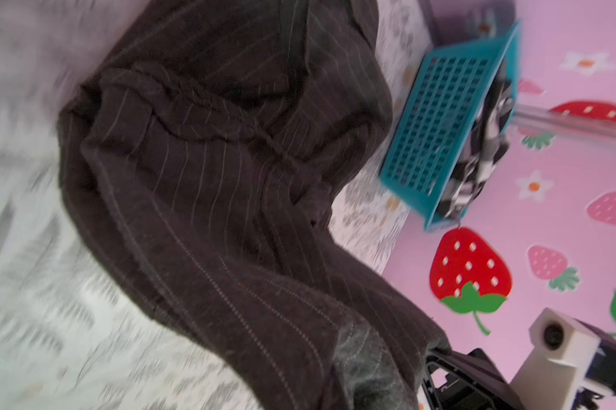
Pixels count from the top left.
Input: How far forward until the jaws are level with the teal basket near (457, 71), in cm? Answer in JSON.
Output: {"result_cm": 32.8}
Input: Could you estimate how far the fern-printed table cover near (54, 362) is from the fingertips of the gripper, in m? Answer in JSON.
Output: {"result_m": 0.189}
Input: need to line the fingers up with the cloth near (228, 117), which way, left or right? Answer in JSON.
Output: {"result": "left"}
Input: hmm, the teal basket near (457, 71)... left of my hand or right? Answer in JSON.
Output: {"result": "right"}
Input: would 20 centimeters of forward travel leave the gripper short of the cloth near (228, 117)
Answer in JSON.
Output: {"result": false}
